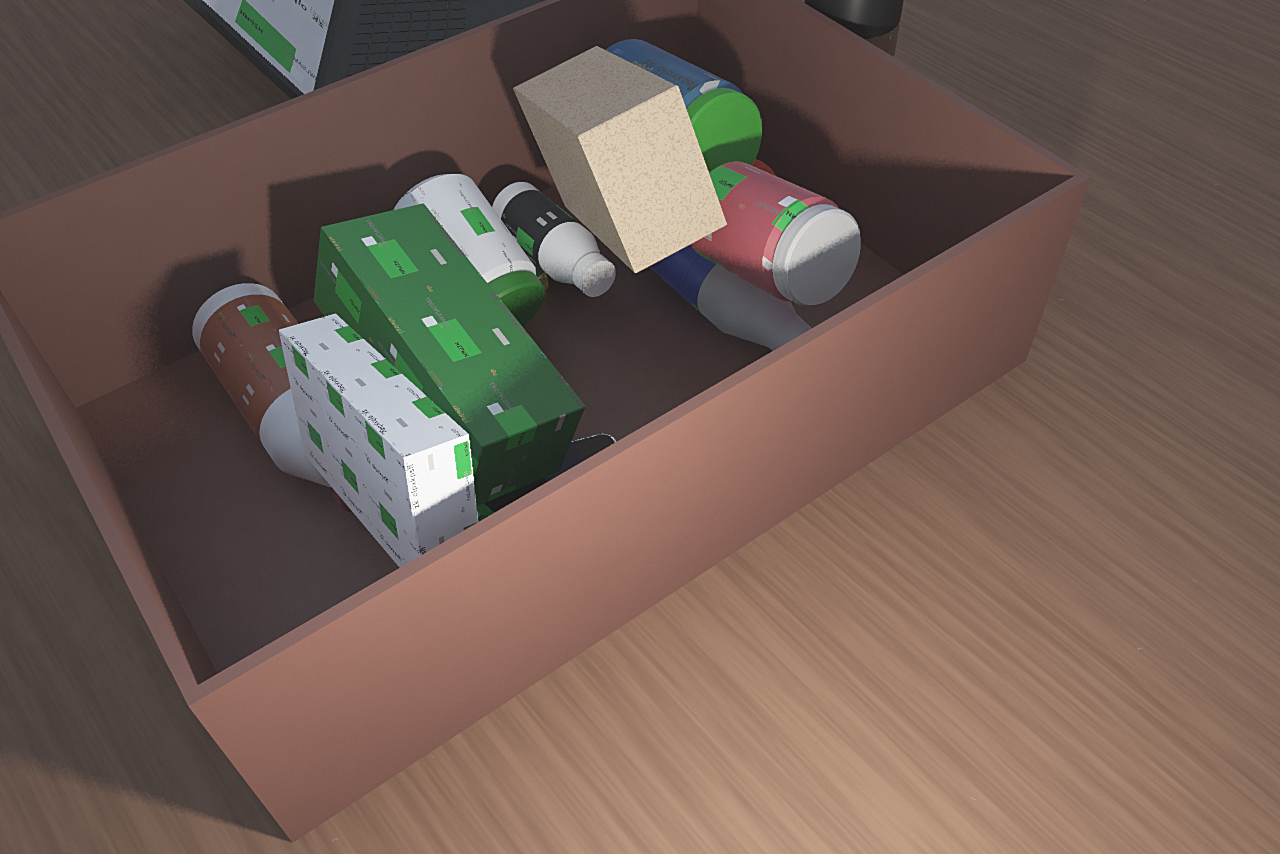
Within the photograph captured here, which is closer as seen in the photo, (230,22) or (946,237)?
(946,237)

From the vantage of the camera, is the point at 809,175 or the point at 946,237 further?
the point at 809,175

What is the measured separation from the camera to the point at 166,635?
50.1 cm

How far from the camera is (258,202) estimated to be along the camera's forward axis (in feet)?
2.630

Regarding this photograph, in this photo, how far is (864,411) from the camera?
27.95 inches

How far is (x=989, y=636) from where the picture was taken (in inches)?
26.76

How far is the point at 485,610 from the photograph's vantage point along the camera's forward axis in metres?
0.579

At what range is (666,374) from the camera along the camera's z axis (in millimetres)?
823

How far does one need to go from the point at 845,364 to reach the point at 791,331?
13.9cm

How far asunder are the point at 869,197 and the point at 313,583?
51.3 cm

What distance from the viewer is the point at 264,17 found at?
40.37 inches

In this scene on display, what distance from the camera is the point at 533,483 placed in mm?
750

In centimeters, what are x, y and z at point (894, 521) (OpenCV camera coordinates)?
(17.1, 6.3, 73.7)

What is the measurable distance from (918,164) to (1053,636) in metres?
0.353

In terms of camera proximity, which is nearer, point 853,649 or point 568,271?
point 853,649

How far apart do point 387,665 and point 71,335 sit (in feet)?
1.309

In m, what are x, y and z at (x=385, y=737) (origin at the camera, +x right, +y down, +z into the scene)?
(-0.139, 0.169, 0.598)
